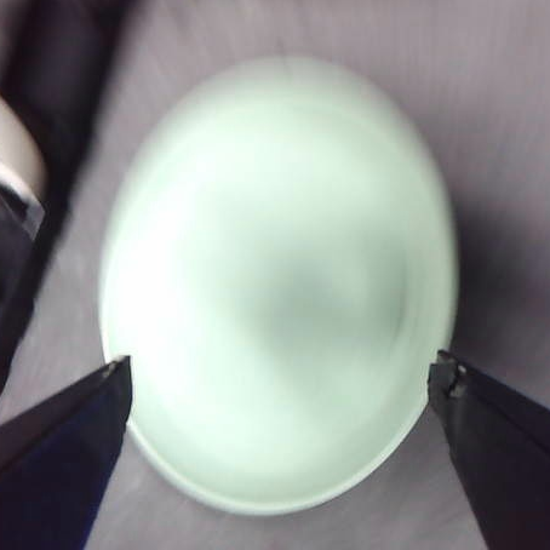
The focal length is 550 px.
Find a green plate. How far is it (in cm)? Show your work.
Pixel: (280, 271)
Edges: (278, 59), (278, 513)
Span in the image = 513 - 59 = 454 px
Physical span ~ 22.9 cm
Depth = focal length * physical span / span in the image = 550 * 22.9 / 454 = 27.7 cm
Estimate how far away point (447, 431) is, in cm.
12.3
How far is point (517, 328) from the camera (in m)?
0.23
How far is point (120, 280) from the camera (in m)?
0.31
